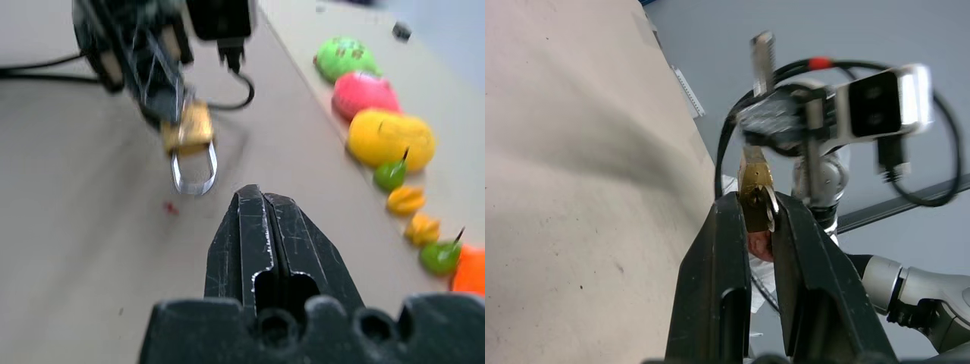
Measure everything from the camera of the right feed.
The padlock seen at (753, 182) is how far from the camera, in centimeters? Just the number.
10.3
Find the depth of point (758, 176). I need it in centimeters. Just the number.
10.4
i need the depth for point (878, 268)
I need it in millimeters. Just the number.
365
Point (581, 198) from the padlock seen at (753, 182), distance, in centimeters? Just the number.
14.0
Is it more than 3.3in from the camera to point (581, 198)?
Yes.
